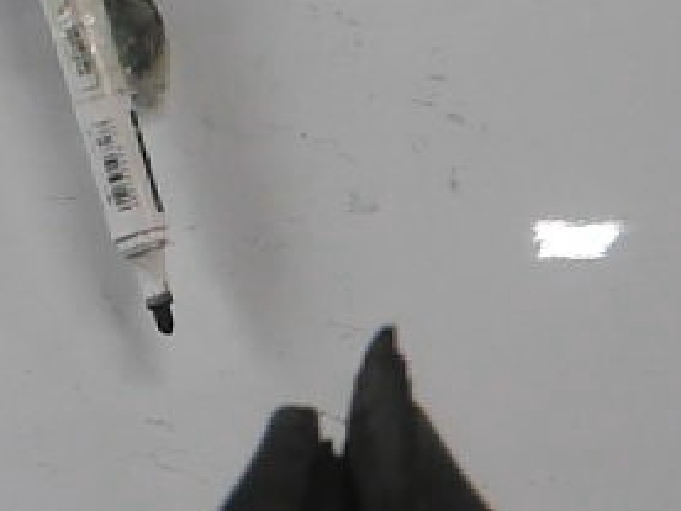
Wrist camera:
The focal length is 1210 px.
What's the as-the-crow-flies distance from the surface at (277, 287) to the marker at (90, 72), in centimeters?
The vector from the surface at (277, 287) to the marker at (90, 72) has a length of 7.6 cm.

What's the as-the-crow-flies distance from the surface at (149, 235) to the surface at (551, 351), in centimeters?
The vector from the surface at (149, 235) to the surface at (551, 351) has a length of 11.0 cm.

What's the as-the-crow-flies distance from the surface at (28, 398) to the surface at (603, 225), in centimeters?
The vector from the surface at (28, 398) to the surface at (603, 225) has a length of 16.4 cm.

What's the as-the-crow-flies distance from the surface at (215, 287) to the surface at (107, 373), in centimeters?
The vector from the surface at (215, 287) to the surface at (107, 373) has a length of 3.8 cm.

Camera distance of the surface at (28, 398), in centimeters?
The depth of the surface at (28, 398) is 33.6 cm.

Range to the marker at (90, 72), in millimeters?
The distance from the camera to the marker at (90, 72) is 311 mm.

